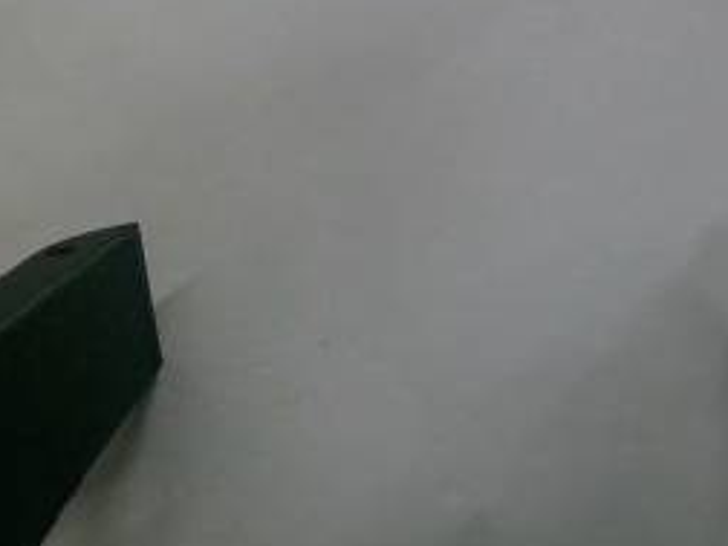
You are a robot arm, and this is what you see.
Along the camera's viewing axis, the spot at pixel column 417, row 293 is 101 mm out.
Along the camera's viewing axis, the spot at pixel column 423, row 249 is 104 mm out.
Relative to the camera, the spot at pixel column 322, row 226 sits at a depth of 107 mm.
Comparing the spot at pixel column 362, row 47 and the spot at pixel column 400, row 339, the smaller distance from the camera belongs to the spot at pixel column 400, row 339.
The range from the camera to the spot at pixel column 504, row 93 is 116 mm.
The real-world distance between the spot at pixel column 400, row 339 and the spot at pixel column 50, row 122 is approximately 75 mm.
